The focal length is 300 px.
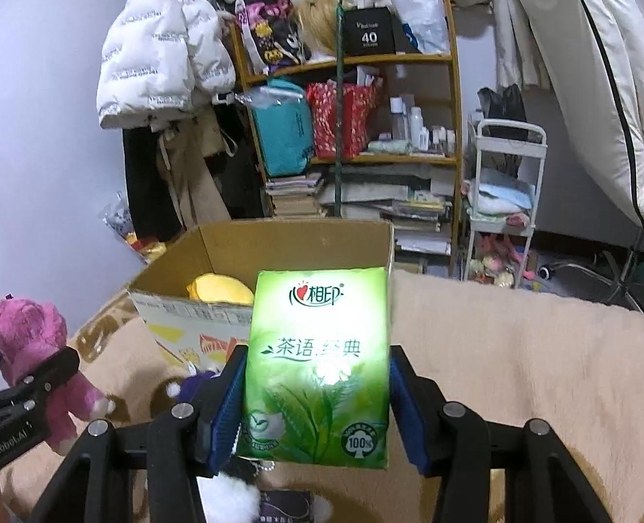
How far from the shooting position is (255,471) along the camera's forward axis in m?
0.19

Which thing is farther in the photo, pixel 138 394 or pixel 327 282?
pixel 138 394

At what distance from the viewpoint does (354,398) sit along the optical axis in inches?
3.55

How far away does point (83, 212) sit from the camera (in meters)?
0.91

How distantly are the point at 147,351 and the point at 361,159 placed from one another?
818mm

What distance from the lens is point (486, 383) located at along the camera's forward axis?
0.24 m

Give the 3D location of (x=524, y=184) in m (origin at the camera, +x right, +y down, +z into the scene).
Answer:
(0.633, -0.249, 0.767)

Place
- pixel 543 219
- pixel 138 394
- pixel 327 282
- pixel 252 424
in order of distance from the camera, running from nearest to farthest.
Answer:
pixel 252 424 → pixel 327 282 → pixel 138 394 → pixel 543 219

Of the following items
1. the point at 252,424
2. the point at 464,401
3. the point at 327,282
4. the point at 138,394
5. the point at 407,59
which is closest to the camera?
the point at 252,424

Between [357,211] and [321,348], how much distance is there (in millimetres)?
980

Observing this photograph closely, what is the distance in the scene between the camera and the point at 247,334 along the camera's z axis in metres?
0.23

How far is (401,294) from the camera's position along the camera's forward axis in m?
0.38

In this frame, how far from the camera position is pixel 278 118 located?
2.814 feet

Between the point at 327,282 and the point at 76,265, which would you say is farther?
the point at 76,265

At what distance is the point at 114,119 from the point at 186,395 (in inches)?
30.16

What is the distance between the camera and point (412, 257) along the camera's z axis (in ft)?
3.51

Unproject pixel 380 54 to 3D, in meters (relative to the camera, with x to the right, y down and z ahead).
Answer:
(0.174, -0.611, 0.725)

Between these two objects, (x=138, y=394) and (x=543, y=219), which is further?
(x=543, y=219)

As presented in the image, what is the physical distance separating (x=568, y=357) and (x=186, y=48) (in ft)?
3.47

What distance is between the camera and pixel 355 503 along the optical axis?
17.5 centimetres

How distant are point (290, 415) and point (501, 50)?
1.15m

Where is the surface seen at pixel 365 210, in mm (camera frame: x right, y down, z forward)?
(153, -179, 1039)

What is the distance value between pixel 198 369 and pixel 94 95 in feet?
4.12
